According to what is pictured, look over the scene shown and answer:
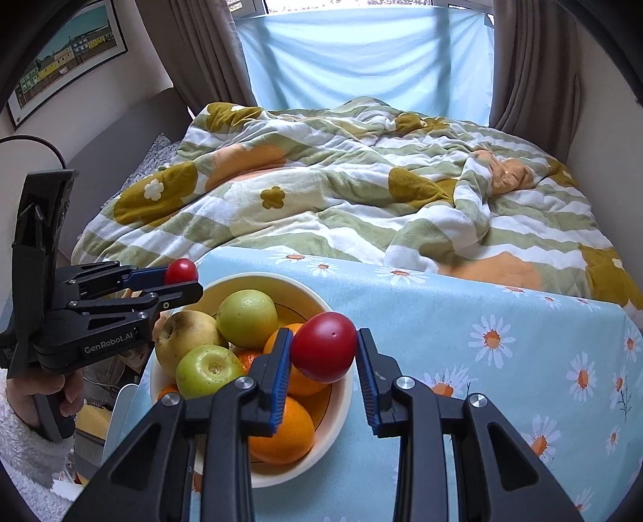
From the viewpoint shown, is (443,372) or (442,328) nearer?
(443,372)

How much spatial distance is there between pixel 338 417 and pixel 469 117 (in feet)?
4.828

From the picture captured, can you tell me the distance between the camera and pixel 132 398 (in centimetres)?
19.4

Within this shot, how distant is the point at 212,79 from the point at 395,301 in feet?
4.647

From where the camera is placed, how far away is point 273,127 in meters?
0.665

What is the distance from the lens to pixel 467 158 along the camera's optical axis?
1.820 feet

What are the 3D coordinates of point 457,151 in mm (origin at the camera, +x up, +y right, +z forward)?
(398, 437, 641)

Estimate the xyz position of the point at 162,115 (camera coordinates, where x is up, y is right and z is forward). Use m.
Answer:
(0.884, -0.887, 0.938)

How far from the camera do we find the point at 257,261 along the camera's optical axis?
30.1cm

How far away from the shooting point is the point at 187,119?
43.49 inches

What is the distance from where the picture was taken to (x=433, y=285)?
0.790ft

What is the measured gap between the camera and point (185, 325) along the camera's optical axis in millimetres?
184

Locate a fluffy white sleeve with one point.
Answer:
(24, 454)

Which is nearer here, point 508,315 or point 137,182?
point 508,315

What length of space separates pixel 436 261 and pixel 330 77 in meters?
1.198

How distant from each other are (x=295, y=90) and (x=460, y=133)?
93.3 cm

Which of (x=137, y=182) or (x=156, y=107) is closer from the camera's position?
(x=137, y=182)

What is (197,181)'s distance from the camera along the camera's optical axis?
26.19 inches
